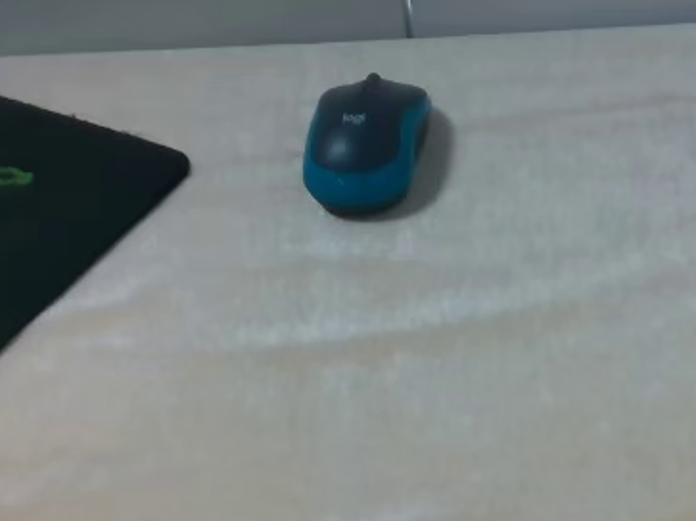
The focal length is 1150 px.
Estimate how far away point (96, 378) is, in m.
0.506
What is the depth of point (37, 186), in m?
0.597
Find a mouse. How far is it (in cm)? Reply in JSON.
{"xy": [367, 142], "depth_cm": 54.6}
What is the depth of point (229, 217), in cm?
57.5
